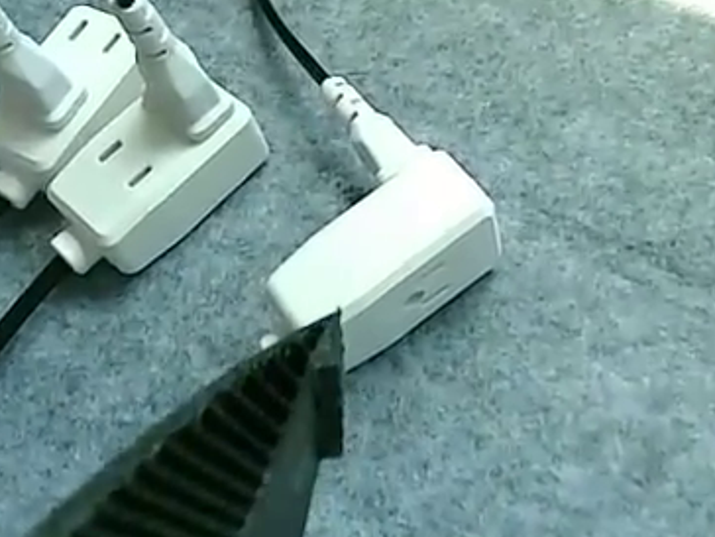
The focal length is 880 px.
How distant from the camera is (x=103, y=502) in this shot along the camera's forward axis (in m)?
0.09

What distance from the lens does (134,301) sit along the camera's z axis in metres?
0.22

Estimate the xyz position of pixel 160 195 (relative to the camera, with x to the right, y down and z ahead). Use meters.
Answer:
(-0.046, -0.017, 0.207)

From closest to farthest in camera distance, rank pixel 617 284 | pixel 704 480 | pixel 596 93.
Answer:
pixel 704 480 → pixel 617 284 → pixel 596 93

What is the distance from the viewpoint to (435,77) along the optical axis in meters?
0.23

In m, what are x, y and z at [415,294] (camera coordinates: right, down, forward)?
(0.012, 0.005, 0.186)

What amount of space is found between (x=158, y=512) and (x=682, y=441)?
0.403 ft

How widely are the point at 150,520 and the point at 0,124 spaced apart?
0.16 metres

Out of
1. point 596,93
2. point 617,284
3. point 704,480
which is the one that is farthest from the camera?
point 596,93

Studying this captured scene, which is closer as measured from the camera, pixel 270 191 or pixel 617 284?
pixel 617 284

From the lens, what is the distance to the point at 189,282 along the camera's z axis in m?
0.22

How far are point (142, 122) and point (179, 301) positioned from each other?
4.4 cm

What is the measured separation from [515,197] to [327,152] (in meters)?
0.05

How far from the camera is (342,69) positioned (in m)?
0.24

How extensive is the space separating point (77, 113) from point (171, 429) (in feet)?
0.46

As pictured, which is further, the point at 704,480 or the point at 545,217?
the point at 545,217

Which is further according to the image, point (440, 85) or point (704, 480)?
point (440, 85)

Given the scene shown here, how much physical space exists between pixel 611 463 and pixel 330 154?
100 millimetres

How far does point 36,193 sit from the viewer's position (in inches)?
9.27

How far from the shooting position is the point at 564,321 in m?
0.20

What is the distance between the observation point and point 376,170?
195 mm

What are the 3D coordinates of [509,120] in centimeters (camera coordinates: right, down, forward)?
(3.8, -3.7, 22.1)

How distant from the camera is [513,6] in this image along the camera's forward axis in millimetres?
237
